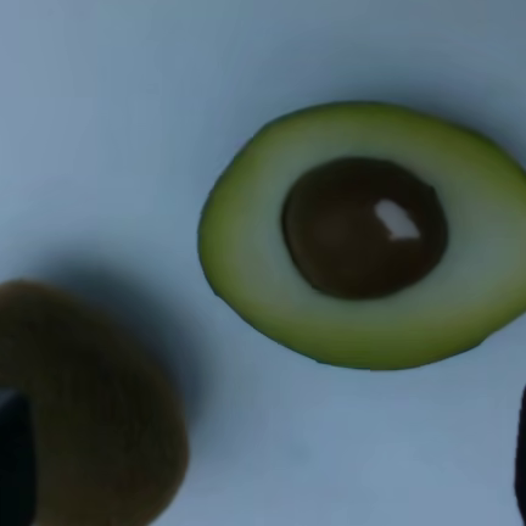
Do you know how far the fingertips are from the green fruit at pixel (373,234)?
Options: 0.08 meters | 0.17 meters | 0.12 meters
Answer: 0.08 meters
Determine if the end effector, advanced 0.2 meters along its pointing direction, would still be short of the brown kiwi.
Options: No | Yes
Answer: No
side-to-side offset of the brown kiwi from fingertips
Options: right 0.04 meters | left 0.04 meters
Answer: left 0.04 meters
